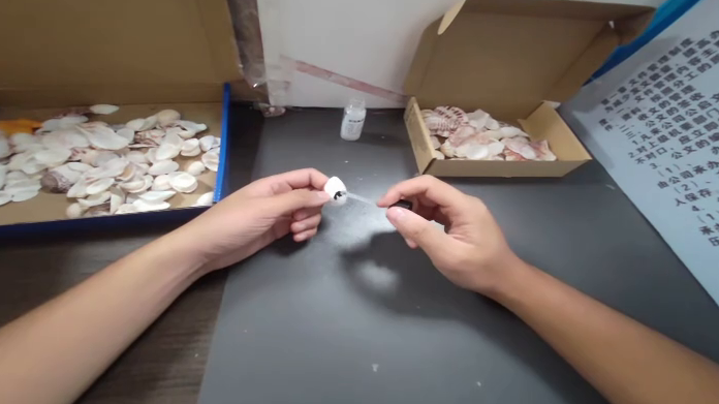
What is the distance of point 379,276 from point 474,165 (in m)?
0.187

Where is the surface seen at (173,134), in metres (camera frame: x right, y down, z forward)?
(-0.194, -0.092, 0.320)

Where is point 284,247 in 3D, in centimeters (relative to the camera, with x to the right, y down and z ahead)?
(-6.6, 5.1, 29.4)

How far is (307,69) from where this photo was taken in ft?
1.056

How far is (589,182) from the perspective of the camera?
39.1 cm

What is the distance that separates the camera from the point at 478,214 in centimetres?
22.5

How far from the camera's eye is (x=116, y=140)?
1.007ft

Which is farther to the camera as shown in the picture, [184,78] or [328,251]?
[184,78]

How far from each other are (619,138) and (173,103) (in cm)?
52.1

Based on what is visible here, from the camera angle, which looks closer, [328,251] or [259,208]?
[259,208]

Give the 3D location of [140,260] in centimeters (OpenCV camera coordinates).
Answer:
(-14.3, 5.0, 21.6)

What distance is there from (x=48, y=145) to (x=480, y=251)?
403mm

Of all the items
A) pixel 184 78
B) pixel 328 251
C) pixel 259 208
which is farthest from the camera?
pixel 184 78

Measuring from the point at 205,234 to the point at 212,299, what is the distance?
0.083m

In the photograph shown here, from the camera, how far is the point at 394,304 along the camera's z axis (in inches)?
10.94

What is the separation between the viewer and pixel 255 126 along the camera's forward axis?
0.371 meters

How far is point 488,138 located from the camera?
0.380 metres

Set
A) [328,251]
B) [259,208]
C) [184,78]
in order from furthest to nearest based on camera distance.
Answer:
1. [184,78]
2. [328,251]
3. [259,208]

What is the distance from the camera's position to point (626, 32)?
0.284 meters

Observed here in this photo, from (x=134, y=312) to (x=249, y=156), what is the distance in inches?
8.10

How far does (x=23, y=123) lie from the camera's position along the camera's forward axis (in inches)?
12.40

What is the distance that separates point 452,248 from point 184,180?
252mm
